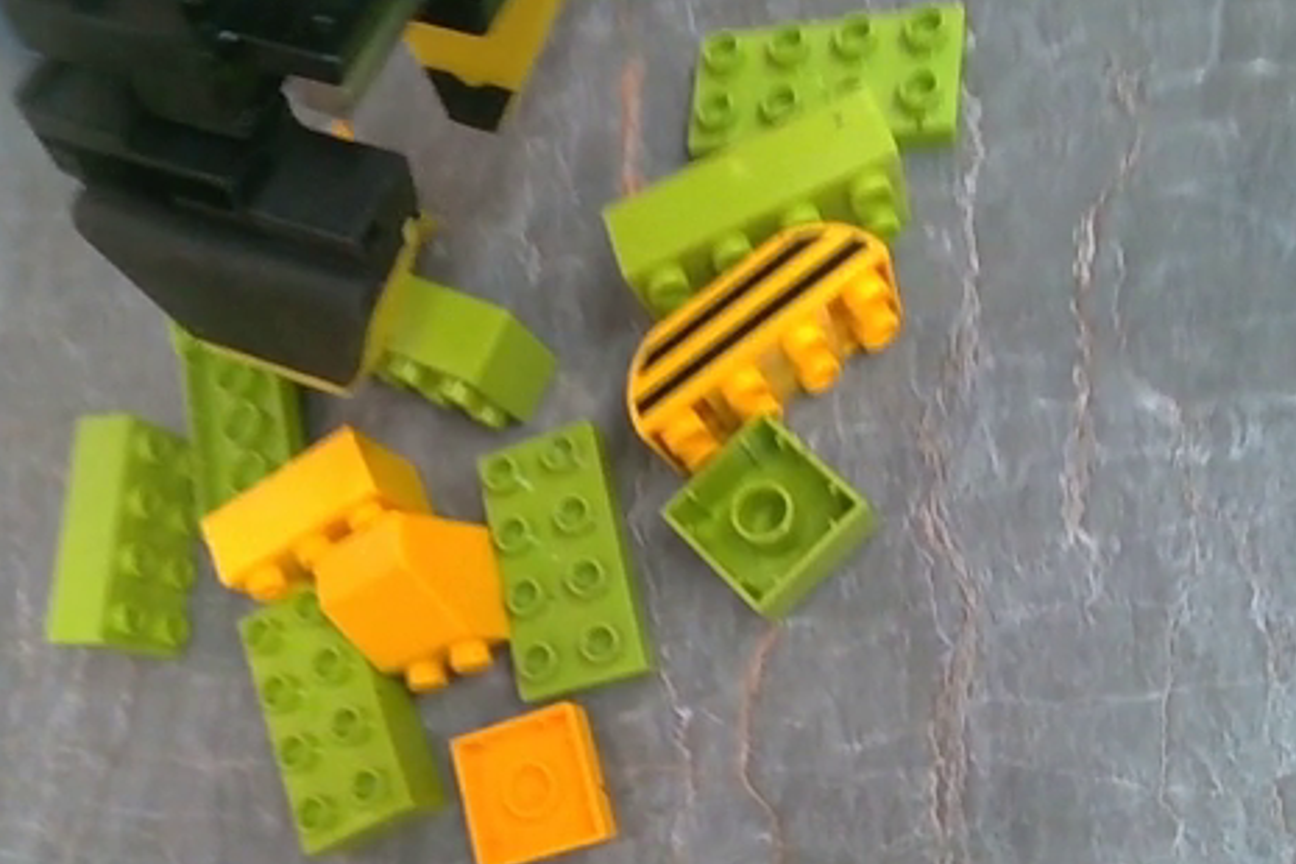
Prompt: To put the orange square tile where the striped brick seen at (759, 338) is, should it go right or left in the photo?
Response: right

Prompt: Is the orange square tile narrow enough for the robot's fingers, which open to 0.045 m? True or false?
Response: True

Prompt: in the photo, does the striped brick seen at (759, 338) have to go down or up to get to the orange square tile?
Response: down

